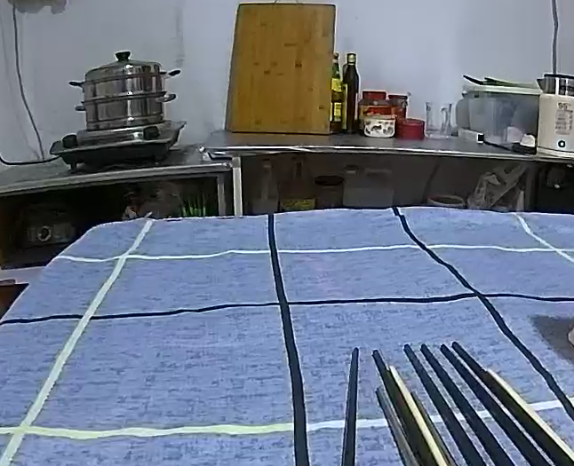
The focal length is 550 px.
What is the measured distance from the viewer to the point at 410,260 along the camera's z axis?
54.3cm

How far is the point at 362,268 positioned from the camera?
0.522 meters

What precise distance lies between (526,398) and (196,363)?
21.4 centimetres

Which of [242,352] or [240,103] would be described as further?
[240,103]

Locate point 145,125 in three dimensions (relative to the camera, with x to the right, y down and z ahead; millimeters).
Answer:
(-389, -305, 1463)

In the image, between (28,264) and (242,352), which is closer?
(242,352)

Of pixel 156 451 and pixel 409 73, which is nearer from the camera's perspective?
pixel 156 451

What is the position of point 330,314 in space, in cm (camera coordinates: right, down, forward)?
(3.4, 6.3, 41.8)

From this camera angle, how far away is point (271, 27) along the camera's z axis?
168.0 cm

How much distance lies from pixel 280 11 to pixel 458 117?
27.17 inches

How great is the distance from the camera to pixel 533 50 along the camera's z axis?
175.0 centimetres

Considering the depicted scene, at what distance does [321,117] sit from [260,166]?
0.823 ft

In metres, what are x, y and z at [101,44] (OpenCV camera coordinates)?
(-0.617, -0.646, 1.687)

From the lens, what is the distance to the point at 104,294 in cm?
47.6

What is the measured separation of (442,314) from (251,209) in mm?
1275

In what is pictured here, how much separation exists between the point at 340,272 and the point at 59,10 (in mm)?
1616

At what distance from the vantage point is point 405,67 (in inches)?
69.18

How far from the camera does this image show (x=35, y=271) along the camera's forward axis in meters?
1.406

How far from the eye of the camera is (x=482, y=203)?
5.634ft

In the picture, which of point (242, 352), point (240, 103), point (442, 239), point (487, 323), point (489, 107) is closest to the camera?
point (242, 352)

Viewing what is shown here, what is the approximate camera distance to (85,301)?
1.512 ft

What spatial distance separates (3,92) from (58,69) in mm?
260

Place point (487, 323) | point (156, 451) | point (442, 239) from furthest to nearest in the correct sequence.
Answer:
point (442, 239) → point (487, 323) → point (156, 451)
